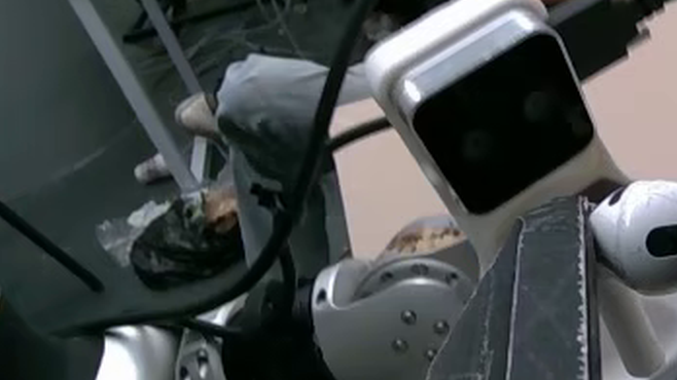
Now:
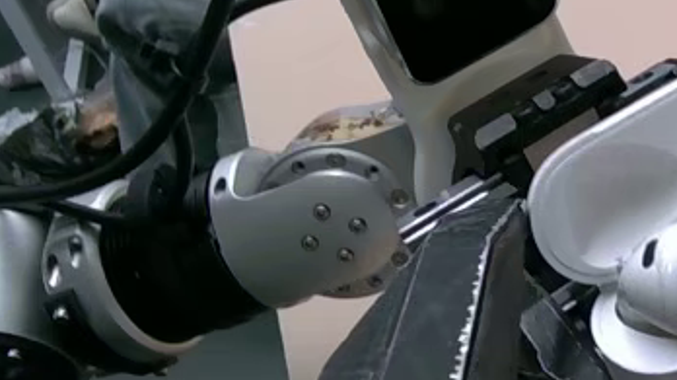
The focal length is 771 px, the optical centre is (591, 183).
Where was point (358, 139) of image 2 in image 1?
[439, 249]
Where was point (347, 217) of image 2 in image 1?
[431, 320]
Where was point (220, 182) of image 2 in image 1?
[321, 293]
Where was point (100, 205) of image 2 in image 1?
[221, 321]
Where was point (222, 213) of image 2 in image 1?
[323, 322]
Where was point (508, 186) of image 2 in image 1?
hidden
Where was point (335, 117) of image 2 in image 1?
[419, 228]
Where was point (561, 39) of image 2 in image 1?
[606, 161]
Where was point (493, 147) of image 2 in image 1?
hidden
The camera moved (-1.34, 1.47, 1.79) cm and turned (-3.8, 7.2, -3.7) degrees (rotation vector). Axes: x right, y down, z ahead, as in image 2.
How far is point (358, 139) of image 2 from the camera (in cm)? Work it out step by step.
In image 1: (439, 249)
Lens distortion: small
Corrected for the turn = (439, 249) rotated by (3.8, -7.2, 3.7) degrees = (333, 186)
Disparity in y = 186 - 139 = 47 px
Pixels from centre = 186 - 183 = 3 px
Depth = (focal length * move down - pixels from centre * move ahead) / disparity = (771 * 1.47 - 3 * 1.79) / 47 = (1133.37 - 5.37) / 47 = 1128 / 47 = 24.0 cm
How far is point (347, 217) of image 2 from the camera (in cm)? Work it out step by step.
In image 1: (431, 320)
Lens distortion: small
Corrected for the turn = (431, 320) rotated by (3.8, -7.2, 3.7) degrees = (322, 258)
Disparity in y = 258 - 217 = 41 px
Pixels from centre = 258 - 183 = 75 px
Depth = (focal length * move down - pixels from centre * move ahead) / disparity = (771 * 1.47 - 75 * 1.79) / 41 = (1133.37 - 134.25) / 41 = 999.12 / 41 = 24.4 cm
